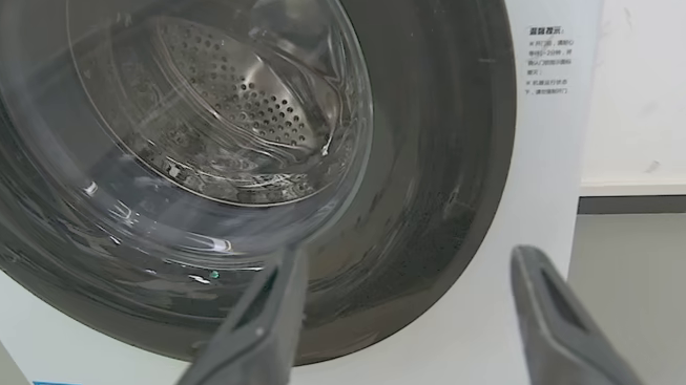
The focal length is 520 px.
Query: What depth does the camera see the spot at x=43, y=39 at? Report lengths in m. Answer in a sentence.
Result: The spot at x=43, y=39 has a depth from the camera of 0.441 m.
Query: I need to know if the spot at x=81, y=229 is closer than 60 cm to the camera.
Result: Yes
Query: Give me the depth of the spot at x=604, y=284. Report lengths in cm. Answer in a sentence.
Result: From the lens, the spot at x=604, y=284 is about 85.6 cm away.
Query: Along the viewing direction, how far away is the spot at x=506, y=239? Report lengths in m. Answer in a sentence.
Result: The z-distance from the camera to the spot at x=506, y=239 is 0.417 m.
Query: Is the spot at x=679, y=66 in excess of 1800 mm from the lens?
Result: No
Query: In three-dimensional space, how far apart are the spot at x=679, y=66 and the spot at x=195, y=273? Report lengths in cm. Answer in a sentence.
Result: The Euclidean distance from the spot at x=679, y=66 to the spot at x=195, y=273 measures 87.0 cm.
